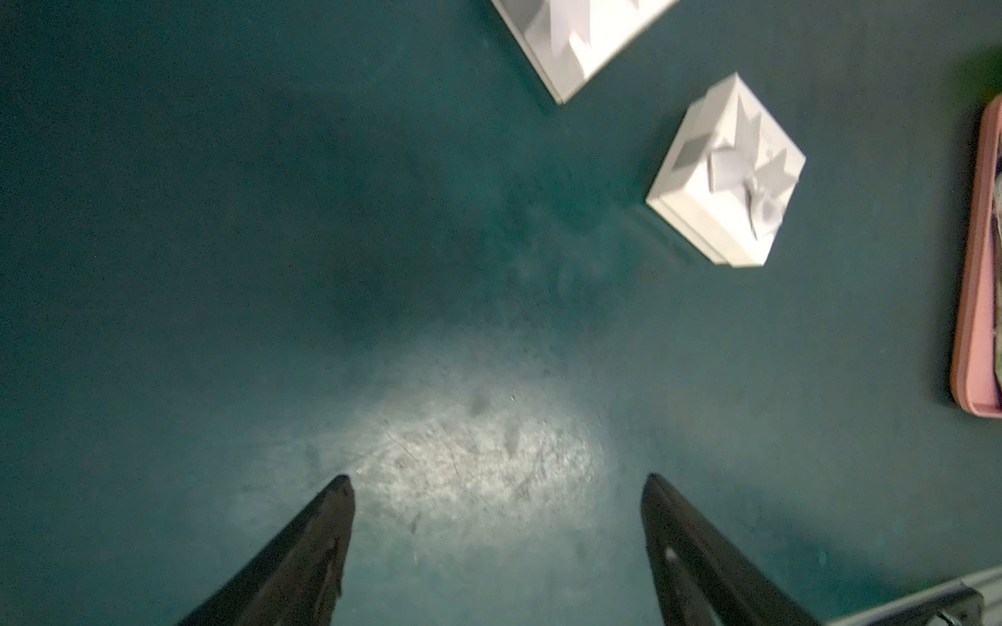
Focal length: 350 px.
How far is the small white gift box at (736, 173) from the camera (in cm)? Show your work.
True size ≈ 7.9 cm
Opposite edges: (672, 143), (789, 198)
Size in pixels = √((789 − 672)² + (198 − 143)²) = 129 px
Depth = focal length × true size ÷ size in pixels = 350 × 7.9 ÷ 129 = 21.4 cm
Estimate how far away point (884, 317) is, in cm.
30.7
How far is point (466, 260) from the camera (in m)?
0.185
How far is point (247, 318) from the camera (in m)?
0.154
